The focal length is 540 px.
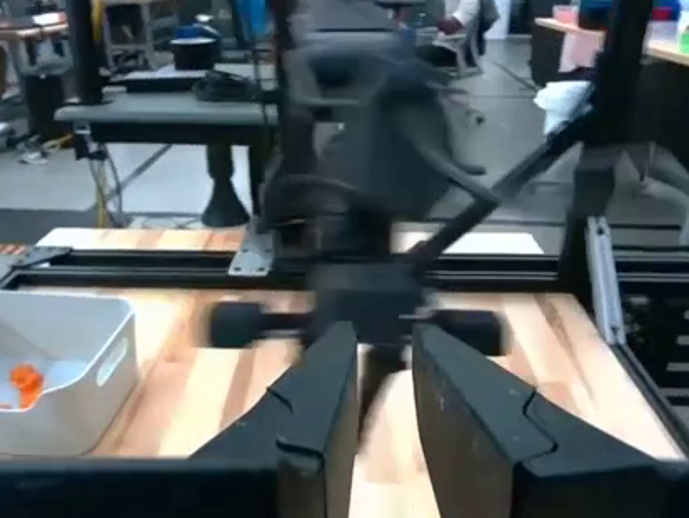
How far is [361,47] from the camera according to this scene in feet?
1.10

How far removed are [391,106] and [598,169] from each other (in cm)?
44.5

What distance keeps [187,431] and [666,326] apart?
0.60 meters

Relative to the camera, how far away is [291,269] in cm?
70.6

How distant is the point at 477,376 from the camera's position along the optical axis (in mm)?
80

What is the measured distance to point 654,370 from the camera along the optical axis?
73.3 cm

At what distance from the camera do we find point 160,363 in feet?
1.86

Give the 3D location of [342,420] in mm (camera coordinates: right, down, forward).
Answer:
(0, 21, 71)

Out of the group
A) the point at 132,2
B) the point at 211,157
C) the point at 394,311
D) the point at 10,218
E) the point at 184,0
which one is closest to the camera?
the point at 394,311

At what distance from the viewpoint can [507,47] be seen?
4.96 m

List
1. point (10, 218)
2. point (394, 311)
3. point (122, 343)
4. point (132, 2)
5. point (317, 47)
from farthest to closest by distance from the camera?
point (132, 2)
point (10, 218)
point (122, 343)
point (317, 47)
point (394, 311)

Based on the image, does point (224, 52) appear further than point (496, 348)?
Yes

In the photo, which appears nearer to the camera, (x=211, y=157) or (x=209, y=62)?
(x=209, y=62)

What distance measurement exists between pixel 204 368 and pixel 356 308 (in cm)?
32.7

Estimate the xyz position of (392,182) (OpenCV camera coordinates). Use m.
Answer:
(0.024, -0.038, 0.268)

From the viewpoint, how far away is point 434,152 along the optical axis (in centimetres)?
27.3

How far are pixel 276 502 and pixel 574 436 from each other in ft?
0.14

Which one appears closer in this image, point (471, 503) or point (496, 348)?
point (471, 503)

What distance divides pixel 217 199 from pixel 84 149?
172.9 cm

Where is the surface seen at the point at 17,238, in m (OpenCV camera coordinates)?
(-1.686, -0.108, 2.741)

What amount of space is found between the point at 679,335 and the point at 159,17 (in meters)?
5.48

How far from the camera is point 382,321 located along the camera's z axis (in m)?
0.29

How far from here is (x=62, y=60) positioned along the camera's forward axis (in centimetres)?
429.4
